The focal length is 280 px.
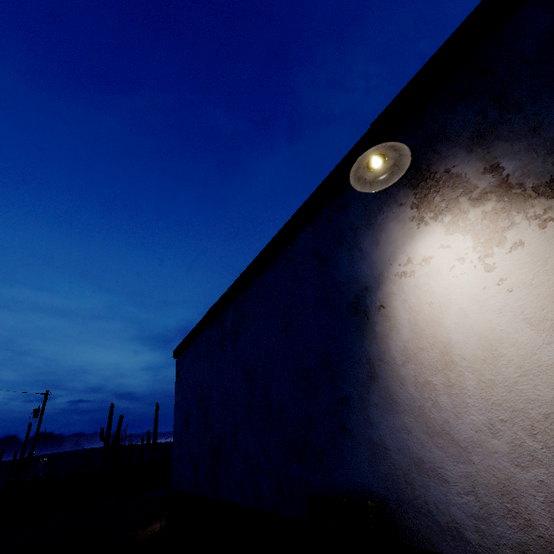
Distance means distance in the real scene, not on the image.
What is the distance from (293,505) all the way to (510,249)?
10.7 feet

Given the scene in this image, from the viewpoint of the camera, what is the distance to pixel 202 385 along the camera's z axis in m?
6.12

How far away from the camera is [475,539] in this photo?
1680 mm

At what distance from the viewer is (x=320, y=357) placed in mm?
3072

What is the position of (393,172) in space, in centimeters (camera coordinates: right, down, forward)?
(93, -84, 222)

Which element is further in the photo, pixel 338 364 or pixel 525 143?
pixel 338 364

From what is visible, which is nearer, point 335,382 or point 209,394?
point 335,382

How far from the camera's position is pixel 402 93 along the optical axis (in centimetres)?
257

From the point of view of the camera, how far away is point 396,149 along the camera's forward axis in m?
2.04

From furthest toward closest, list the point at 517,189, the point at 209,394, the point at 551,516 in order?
1. the point at 209,394
2. the point at 517,189
3. the point at 551,516

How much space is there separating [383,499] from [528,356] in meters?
1.57

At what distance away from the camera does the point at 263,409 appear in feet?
12.7

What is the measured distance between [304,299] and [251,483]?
2708mm

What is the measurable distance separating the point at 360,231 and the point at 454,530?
2.37 meters

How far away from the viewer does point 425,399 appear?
2.05m

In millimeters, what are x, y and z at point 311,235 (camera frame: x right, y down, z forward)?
(441, -530, 3572)

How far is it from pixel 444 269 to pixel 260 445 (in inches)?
130

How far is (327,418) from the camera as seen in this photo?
2.84m

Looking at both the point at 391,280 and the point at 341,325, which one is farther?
the point at 341,325

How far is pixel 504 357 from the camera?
1.70 m

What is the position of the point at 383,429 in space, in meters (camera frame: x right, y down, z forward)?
(0.88, 1.27, 2.30)

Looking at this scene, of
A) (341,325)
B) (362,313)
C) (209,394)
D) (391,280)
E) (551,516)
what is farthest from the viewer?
(209,394)

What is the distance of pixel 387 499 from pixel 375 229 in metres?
2.27
